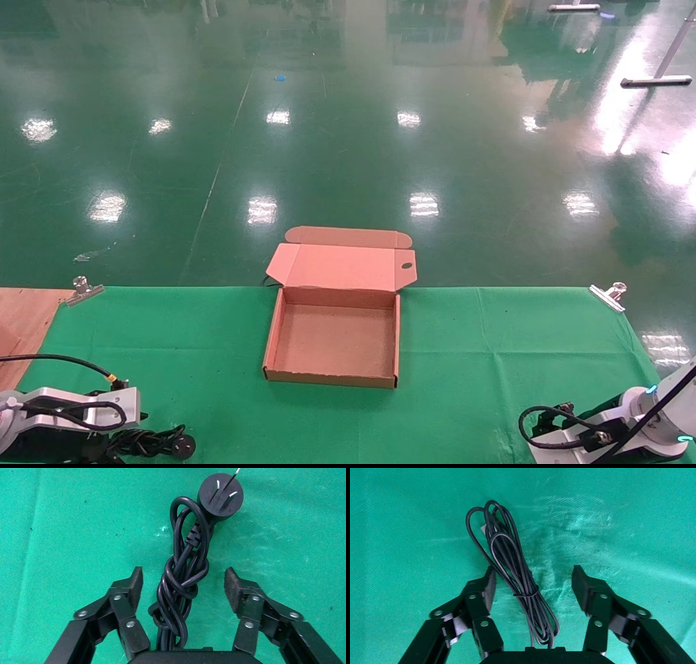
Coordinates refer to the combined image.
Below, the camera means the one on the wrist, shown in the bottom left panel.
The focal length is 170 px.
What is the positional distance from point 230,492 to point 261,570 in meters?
0.085

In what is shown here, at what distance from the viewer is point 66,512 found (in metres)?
0.177

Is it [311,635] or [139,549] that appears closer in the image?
[311,635]

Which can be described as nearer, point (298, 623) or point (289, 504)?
point (298, 623)

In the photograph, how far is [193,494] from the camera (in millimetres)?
167

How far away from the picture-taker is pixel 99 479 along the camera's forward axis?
171mm

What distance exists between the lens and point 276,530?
0.167 m

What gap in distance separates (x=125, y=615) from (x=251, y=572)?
0.432 ft

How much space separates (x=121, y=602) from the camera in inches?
4.27

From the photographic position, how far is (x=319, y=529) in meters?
0.164

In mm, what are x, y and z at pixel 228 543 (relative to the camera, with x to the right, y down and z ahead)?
(58, -22, 172)

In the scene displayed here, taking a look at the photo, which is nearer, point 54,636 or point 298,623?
point 298,623

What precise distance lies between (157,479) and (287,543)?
0.138m

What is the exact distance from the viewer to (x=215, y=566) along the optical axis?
17.6cm

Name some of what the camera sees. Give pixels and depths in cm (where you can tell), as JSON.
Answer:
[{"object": "power cord", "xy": [181, 586]}, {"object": "green cloth", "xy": [61, 529], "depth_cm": 17.9}]

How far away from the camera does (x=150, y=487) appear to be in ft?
0.553

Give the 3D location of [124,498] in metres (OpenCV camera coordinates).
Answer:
(-0.045, -0.066, 0.172)

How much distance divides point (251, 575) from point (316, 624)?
0.080m
